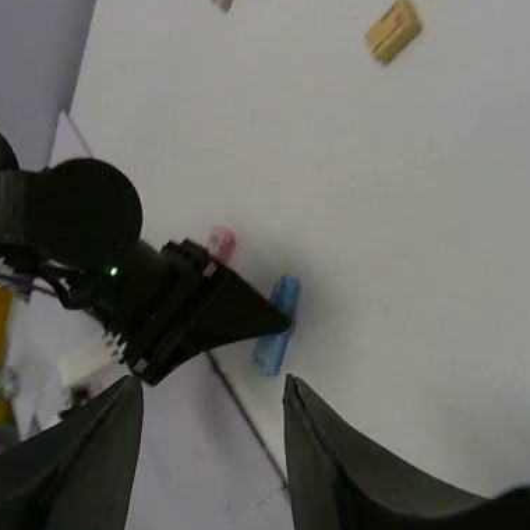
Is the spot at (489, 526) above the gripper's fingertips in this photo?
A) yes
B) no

B

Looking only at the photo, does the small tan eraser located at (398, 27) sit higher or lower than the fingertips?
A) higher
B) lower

A

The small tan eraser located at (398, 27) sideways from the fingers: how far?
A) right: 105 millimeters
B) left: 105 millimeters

A

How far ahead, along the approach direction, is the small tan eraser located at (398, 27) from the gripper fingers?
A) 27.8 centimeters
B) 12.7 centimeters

A

